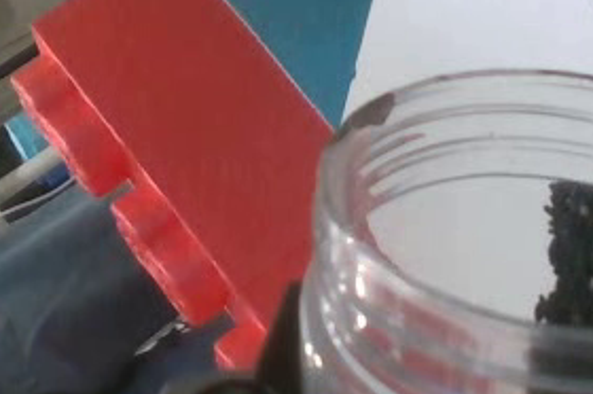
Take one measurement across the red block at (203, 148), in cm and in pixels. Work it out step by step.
Actual size ≈ 18.1 cm
Endpoints: (116, 215), (292, 82)
Size in pixels = √((292 - 116)² + (215 - 82)²) = 221 px
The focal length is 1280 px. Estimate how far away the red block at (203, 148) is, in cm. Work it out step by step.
Depth = focal length × actual size / size in pixels = 1280 × 18.1 / 221 = 104.8 cm
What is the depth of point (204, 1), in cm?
109.0
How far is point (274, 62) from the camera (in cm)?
106.9
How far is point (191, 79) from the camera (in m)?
1.062
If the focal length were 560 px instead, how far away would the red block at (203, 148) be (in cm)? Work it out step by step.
Depth = focal length × actual size / size in pixels = 560 × 18.1 / 221 = 45.9 cm
